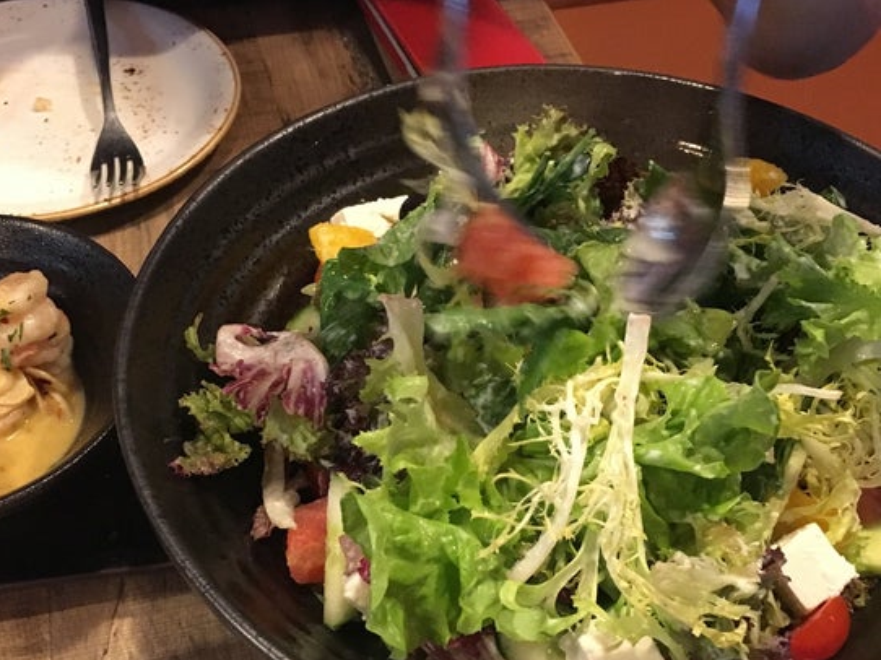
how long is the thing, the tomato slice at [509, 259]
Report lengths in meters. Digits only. 0.052
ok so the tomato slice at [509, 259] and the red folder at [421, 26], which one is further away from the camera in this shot red folder
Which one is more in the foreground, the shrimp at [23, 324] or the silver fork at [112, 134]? shrimp
